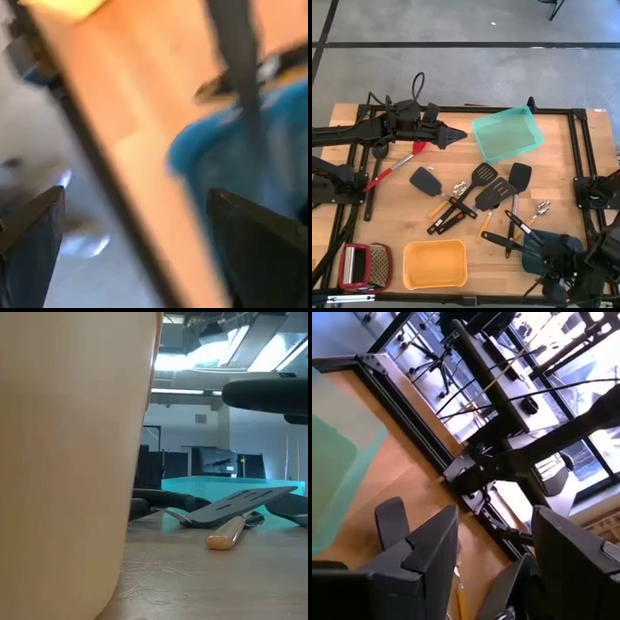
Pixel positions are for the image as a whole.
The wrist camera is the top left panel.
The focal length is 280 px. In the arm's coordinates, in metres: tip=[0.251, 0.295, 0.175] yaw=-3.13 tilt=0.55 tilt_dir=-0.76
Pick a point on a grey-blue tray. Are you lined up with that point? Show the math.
Grey-blue tray: at (286, 146)
Spot straight below the gripper: (195, 173)
Error right in the image ~ 0.077 m
Error up in the image ~ 0.025 m
Image right, in the arm's axes = (cos(yaw), sin(yaw)) = (cos(-3.13), sin(-3.13)) = (-1.000, -0.012)
Image up, in the arm's axes = (-sin(yaw), cos(yaw)) = (0.012, -1.000)
Move = error right * image right + error up * image up = 0.077 * (-1.000, -0.012) + 0.025 * (0.012, -1.000) = (-0.077, -0.026) m
Goal = tip + move = (0.251, 0.295) + (-0.077, -0.026) = (0.174, 0.269) m
Length of the move = sqrt((-0.077)**2 + (-0.026)**2) = 0.081 m
Lined up (within 0.02 m)? 0.081 >= 0.02, so no
